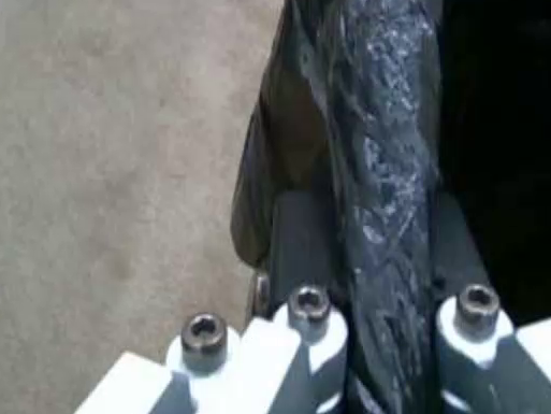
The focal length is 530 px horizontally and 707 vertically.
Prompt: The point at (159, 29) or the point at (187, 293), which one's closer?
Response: the point at (187, 293)

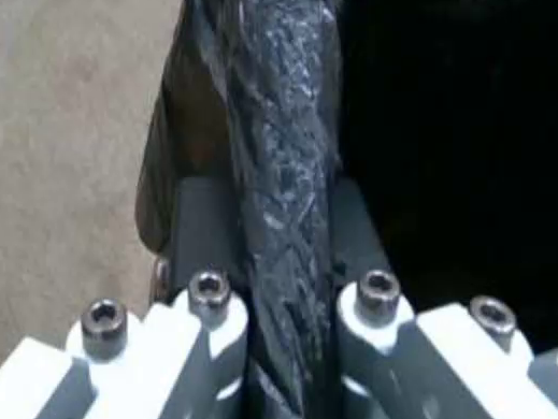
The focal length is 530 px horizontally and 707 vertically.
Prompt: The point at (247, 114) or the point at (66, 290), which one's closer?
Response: the point at (247, 114)

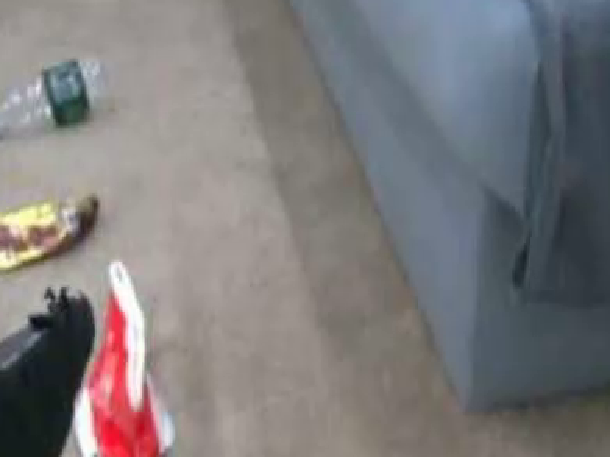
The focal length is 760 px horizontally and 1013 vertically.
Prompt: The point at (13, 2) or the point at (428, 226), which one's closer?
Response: the point at (428, 226)

